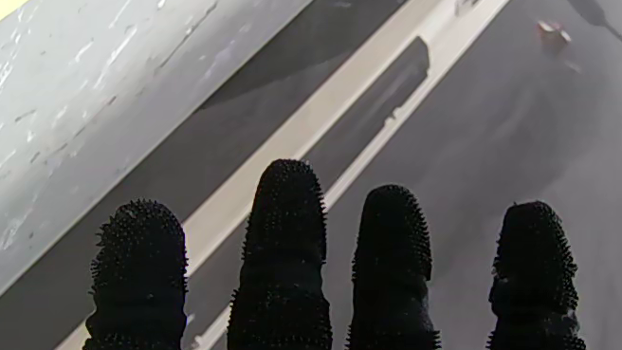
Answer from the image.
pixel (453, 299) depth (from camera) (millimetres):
584
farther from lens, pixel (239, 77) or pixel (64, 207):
pixel (239, 77)
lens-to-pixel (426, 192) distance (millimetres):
609
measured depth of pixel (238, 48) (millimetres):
535
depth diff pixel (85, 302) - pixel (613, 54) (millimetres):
-258
